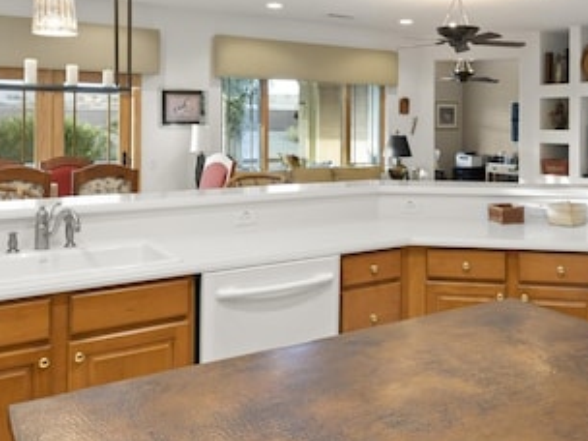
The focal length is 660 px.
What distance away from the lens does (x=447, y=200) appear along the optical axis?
3.62 m

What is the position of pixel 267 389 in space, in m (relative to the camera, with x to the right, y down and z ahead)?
(-0.04, 0.30, 1.24)

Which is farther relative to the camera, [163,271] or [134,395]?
[163,271]

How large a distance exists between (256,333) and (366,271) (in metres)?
0.61

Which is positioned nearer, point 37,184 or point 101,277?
point 101,277

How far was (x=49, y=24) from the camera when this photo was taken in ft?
11.8

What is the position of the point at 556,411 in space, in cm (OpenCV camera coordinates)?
(44, 32, 111)

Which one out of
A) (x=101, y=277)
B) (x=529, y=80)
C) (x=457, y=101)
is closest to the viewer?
(x=101, y=277)

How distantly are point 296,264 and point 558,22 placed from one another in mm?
6157

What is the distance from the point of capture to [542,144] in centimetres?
834

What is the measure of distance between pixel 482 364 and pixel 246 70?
6713 mm

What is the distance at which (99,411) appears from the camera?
1.18 meters

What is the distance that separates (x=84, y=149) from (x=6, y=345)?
5.09m

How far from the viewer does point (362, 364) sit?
135cm

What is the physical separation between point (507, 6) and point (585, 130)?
87.1 inches

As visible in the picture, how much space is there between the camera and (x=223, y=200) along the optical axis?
3.19 meters

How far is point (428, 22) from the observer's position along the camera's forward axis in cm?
770

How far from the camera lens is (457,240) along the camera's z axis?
3008 mm

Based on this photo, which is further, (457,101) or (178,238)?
(457,101)

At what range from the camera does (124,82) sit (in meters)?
7.02

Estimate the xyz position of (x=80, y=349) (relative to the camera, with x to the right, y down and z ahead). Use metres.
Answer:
(-0.69, 0.41, 2.31)

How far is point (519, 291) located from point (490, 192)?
757 millimetres

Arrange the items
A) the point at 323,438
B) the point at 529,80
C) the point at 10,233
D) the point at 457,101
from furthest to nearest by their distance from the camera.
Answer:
1. the point at 457,101
2. the point at 529,80
3. the point at 10,233
4. the point at 323,438
